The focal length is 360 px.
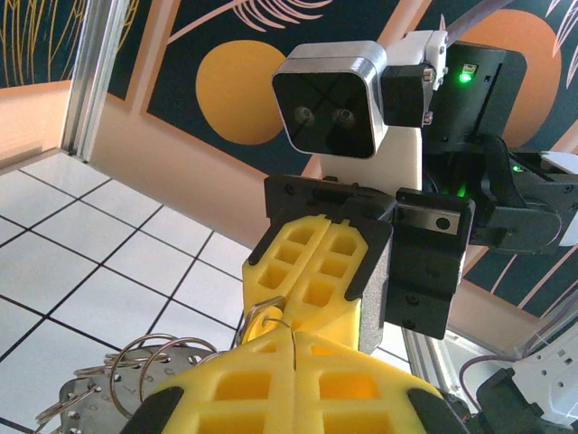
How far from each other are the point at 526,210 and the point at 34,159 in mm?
682

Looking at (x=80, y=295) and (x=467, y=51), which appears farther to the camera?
(x=80, y=295)

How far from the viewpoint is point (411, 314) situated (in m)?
0.175

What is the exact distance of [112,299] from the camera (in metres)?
0.431

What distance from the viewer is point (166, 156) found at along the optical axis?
0.691m

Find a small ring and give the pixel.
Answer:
(281, 322)

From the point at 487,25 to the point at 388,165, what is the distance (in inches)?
20.63

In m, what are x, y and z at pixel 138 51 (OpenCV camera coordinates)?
(-0.257, -0.288, 0.612)

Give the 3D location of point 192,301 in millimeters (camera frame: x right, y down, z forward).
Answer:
(-130, 113, 490)

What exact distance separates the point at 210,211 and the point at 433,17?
51.4cm

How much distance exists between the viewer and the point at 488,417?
1.447ft

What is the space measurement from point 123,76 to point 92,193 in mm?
224

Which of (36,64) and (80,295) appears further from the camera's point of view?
(36,64)

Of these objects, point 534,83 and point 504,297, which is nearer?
point 534,83

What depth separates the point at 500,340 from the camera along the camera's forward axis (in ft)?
2.570

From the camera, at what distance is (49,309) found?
1.256 ft

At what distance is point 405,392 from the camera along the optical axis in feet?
0.205

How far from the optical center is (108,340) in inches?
15.27
